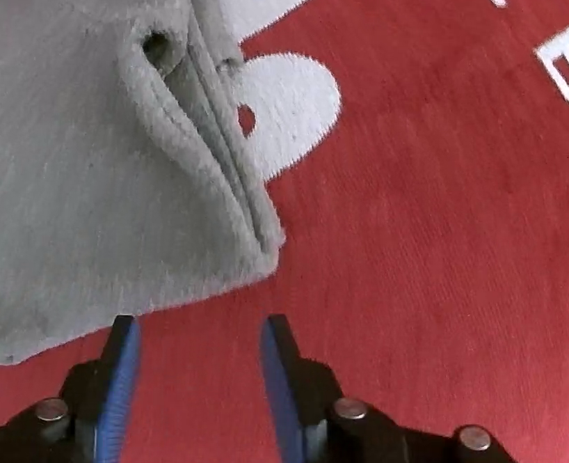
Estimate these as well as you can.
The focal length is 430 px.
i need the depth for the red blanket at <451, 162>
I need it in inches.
6.3 inches.

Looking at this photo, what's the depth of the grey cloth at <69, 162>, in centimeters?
17.2 centimeters.

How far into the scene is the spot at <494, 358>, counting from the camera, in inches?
6.0 inches.

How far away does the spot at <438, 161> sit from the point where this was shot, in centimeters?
16.2 centimeters.

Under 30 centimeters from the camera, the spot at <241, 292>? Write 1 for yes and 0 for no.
1

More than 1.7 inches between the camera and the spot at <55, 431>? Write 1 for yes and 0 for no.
1

